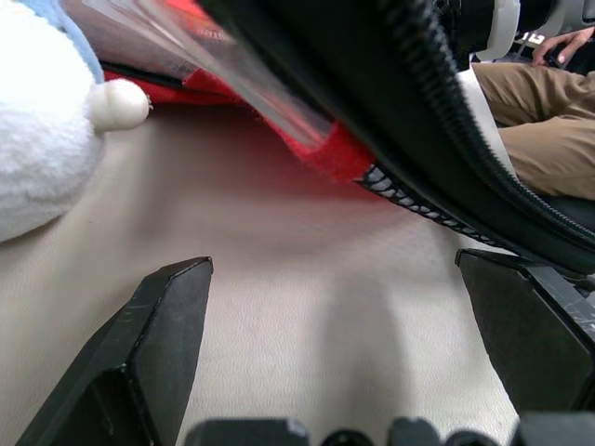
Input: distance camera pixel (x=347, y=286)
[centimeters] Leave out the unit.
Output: 12.3
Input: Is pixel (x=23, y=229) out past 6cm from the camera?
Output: yes
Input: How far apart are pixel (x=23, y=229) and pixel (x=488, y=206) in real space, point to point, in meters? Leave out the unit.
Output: 0.131
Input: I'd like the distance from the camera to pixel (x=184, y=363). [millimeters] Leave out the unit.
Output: 78
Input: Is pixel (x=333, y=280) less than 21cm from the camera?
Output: yes
